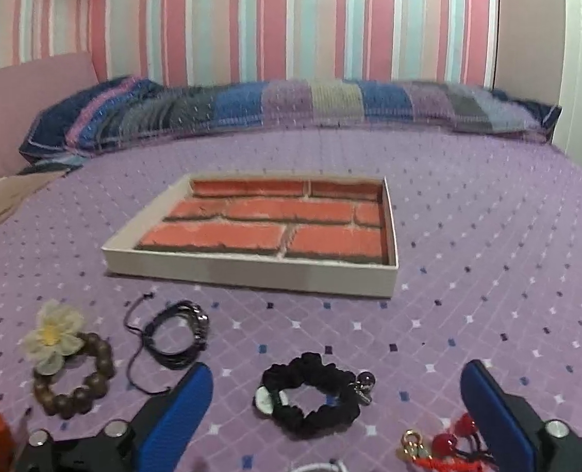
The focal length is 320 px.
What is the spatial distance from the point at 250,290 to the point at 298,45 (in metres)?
1.525

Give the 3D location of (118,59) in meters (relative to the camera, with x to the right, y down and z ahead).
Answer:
(-1.048, -1.058, 1.468)

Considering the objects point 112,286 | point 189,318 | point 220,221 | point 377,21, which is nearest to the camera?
point 189,318

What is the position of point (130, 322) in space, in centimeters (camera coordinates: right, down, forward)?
(-16.3, 8.1, 28.0)

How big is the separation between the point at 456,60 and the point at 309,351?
1758 millimetres

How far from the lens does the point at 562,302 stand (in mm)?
248

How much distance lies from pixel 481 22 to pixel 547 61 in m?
0.545

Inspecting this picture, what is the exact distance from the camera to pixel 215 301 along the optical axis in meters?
0.302

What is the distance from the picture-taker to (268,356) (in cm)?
24.0

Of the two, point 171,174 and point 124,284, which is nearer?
point 124,284

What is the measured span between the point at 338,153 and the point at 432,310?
20.92 inches

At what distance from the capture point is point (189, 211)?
481mm

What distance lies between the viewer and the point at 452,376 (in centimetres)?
20.3

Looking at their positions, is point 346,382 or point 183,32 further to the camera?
point 183,32

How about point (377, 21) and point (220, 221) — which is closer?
point (220, 221)

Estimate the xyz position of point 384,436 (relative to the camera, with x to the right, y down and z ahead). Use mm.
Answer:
(58, 129, 168)

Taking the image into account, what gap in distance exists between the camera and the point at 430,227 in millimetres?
401

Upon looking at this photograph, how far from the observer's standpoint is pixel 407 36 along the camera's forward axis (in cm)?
133.6

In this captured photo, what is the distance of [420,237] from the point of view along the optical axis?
38.0 cm

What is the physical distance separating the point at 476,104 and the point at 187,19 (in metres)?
1.483

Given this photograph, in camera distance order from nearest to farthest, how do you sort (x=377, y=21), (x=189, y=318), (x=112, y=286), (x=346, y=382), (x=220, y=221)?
(x=346, y=382) < (x=189, y=318) < (x=112, y=286) < (x=220, y=221) < (x=377, y=21)

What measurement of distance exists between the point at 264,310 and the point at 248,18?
1632mm

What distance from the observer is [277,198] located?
1.628 feet
